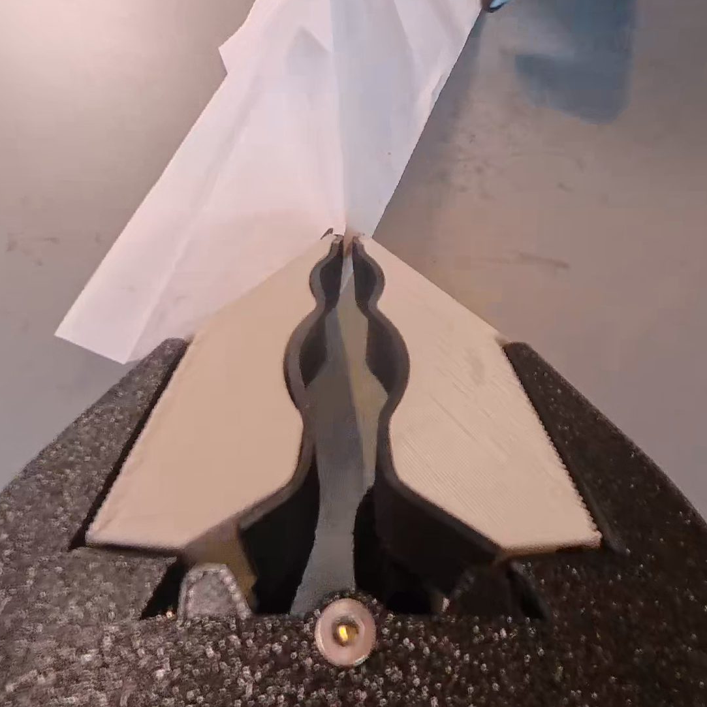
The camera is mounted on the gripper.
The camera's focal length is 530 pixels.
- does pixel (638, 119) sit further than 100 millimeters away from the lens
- Yep
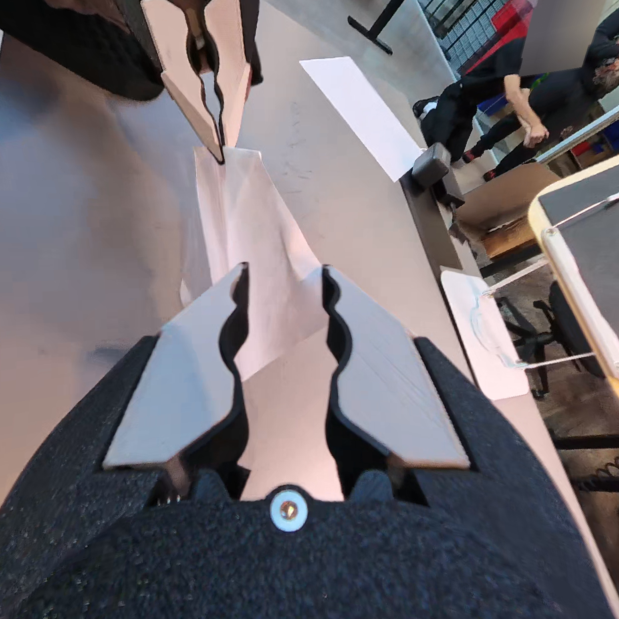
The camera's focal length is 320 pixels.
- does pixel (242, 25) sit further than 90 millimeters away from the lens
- Yep
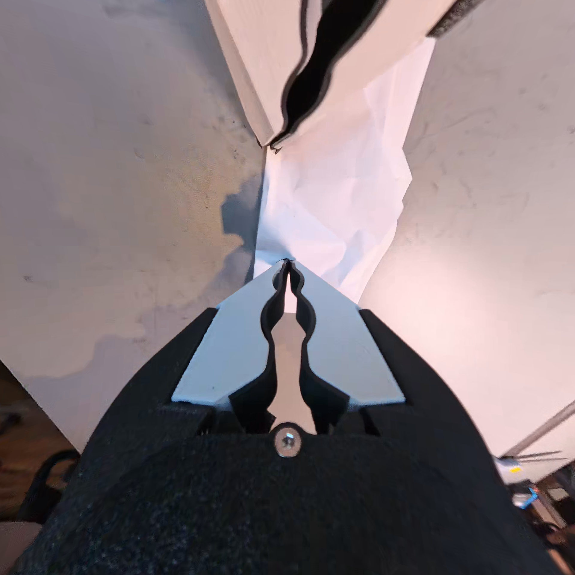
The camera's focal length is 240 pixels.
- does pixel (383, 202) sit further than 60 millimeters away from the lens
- Yep
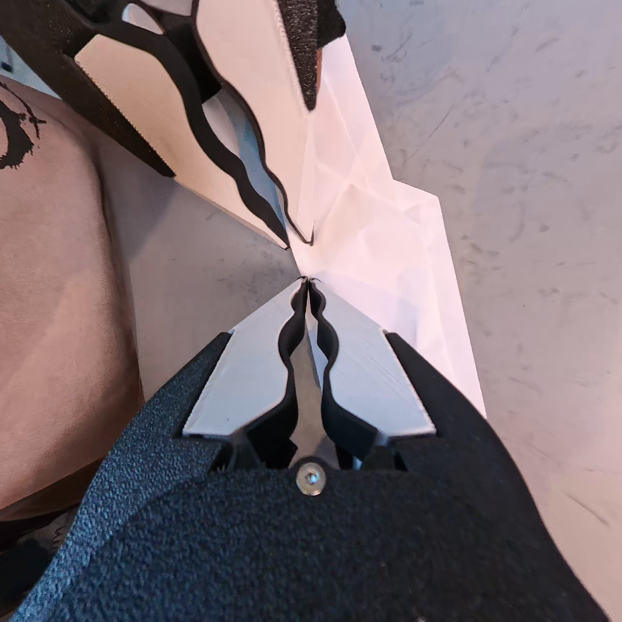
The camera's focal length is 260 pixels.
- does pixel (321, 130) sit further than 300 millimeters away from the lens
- Nope
